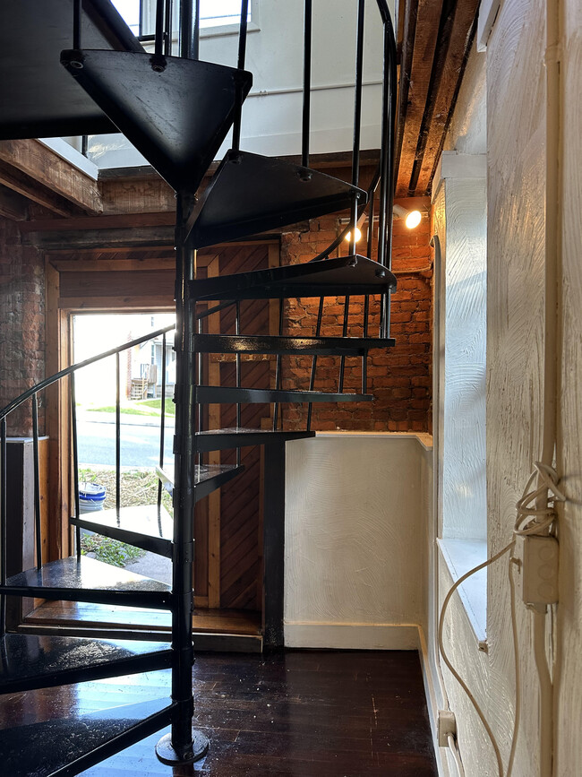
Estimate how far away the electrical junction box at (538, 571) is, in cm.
74.3
